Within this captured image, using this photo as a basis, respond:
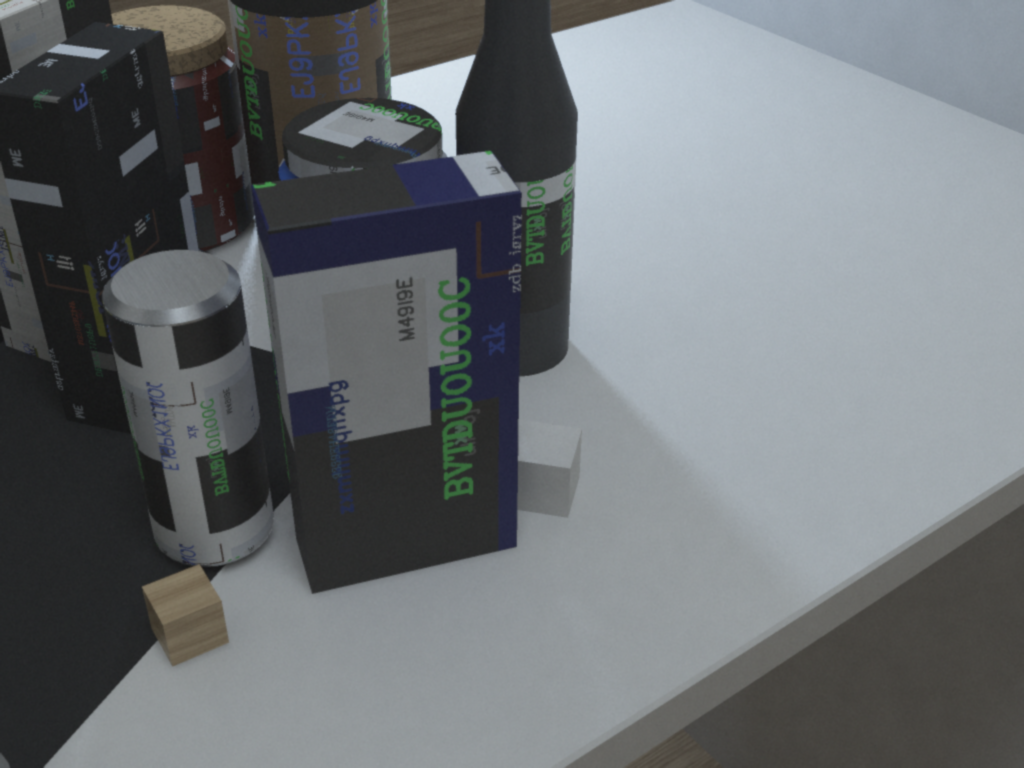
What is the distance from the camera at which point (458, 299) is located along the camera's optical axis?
18.77 inches

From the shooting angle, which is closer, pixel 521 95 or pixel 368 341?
pixel 368 341

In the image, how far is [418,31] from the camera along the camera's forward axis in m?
3.614

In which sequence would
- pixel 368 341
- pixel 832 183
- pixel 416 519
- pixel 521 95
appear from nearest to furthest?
pixel 368 341
pixel 416 519
pixel 521 95
pixel 832 183

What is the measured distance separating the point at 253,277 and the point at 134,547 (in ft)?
0.767

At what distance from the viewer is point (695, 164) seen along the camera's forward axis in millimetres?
876

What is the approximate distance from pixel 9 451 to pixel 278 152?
0.225 meters

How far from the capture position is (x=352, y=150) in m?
0.584

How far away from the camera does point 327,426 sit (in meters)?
0.491

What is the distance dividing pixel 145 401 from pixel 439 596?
0.486 feet

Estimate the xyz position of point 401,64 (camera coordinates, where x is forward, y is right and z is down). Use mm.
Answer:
(3414, -301, -869)

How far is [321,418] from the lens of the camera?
1.600ft

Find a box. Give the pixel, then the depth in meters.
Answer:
[92, 193], 0.557 meters

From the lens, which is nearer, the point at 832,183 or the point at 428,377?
the point at 428,377

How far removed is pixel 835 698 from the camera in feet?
4.396

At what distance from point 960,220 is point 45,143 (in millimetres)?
563

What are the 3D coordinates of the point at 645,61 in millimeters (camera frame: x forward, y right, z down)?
(1028, 109, -264)

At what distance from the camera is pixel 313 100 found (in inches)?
27.37
